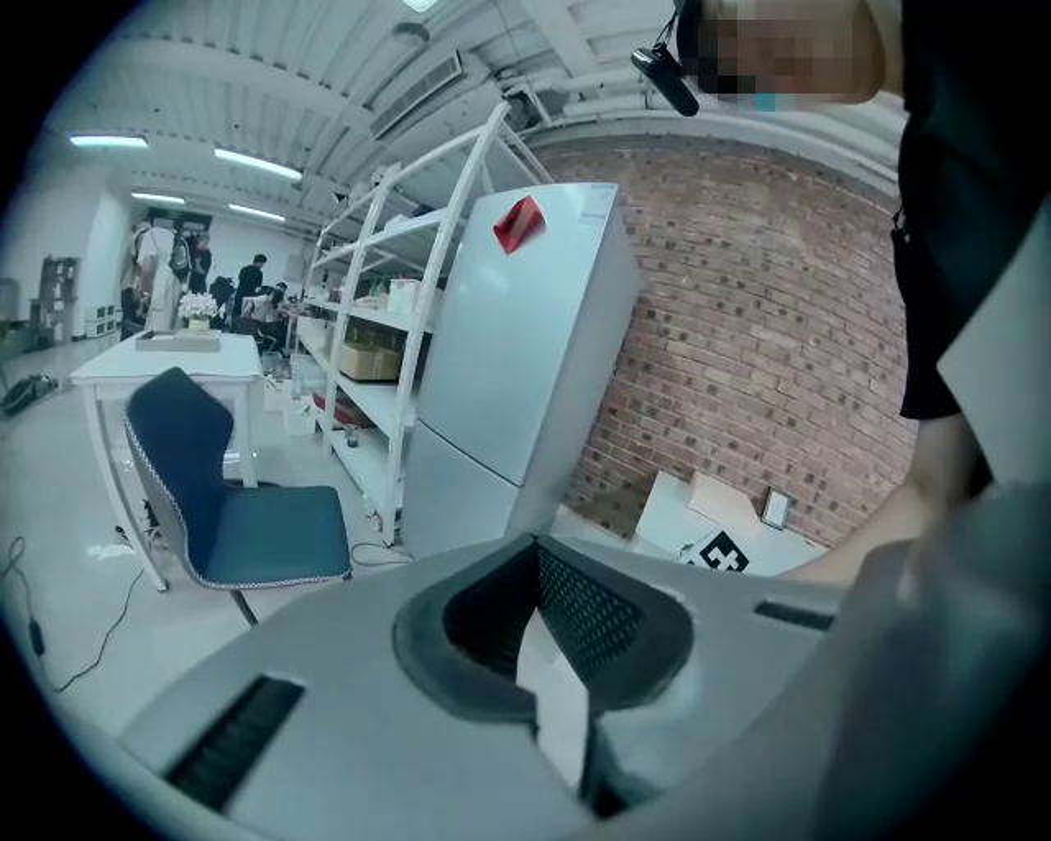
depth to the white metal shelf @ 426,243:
1053 mm.
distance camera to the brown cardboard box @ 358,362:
1168 mm.
